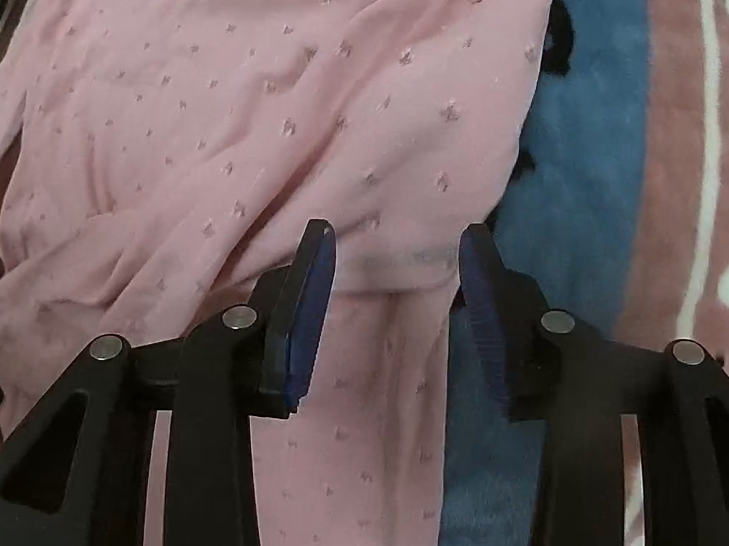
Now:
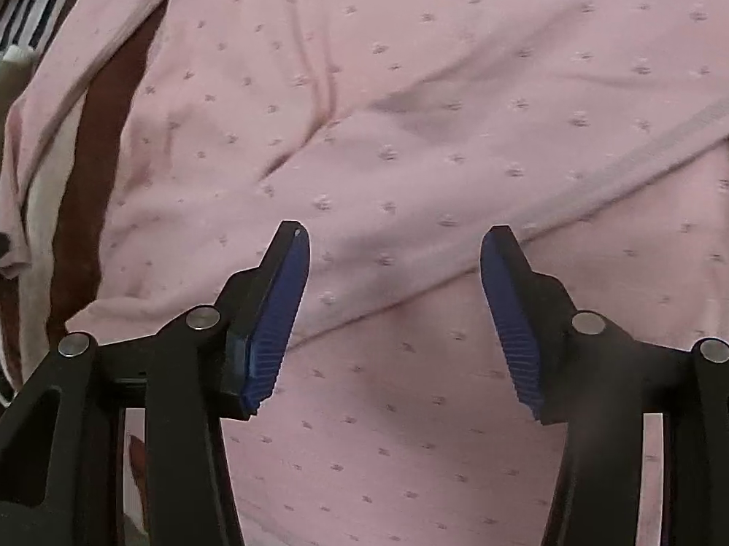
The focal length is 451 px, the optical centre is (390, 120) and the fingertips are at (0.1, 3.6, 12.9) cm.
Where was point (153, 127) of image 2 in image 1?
[13, 238]
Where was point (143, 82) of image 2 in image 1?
[5, 200]
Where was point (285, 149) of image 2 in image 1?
[82, 264]
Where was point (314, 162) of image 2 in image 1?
[96, 277]
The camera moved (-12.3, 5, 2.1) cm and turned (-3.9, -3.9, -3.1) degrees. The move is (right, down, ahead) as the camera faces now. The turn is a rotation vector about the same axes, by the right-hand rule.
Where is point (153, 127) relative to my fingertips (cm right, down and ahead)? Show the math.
Match in image 1: (13, 238)
Lens distortion: too large to triangulate
Estimated depth ≈ 24.7 cm
Right of the camera ≈ -14.4 cm
Down from the camera ≈ 0.4 cm
From the fingertips = (right, down, depth) − fingertips = (-14.4, 0.4, 24.7) − (0.1, 3.6, 12.9) = (-14.5, -3.2, 11.8) cm
Between the fingers? no
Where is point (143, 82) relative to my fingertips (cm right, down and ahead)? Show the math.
Match in image 1: (5, 200)
Lens distortion: too large to triangulate
Estimated depth ≈ 25.4 cm
Right of the camera ≈ -15.7 cm
Down from the camera ≈ -2.4 cm
From the fingertips = (right, down, depth) − fingertips = (-15.7, -2.4, 25.4) − (0.1, 3.6, 12.9) = (-15.8, -6.0, 12.5) cm
Between the fingers? no
